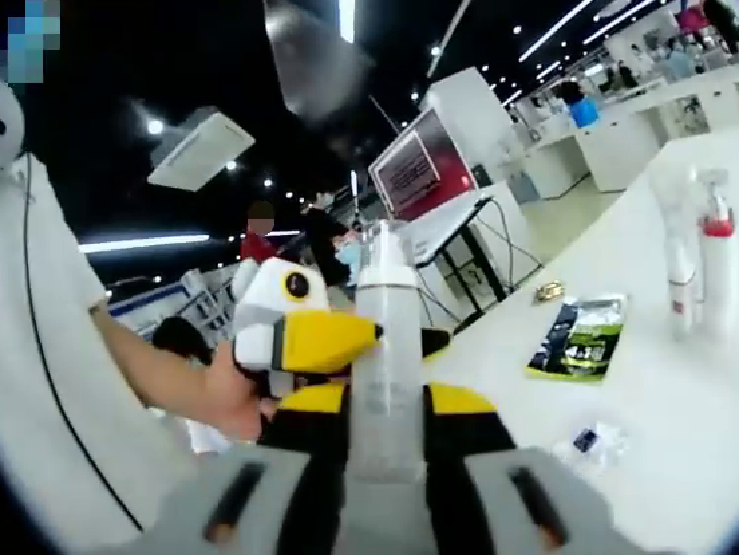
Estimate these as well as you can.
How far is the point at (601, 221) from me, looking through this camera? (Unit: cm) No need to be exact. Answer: About 47 centimeters
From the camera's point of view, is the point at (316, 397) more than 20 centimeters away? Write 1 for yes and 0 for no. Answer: 0
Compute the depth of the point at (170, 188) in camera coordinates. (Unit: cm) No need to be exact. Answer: About 286 centimeters
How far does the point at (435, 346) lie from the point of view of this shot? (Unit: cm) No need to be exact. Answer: About 13 centimeters
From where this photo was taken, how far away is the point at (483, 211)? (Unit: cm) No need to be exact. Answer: About 186 centimeters
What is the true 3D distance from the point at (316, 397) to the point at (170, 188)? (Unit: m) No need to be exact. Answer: About 3.98 meters
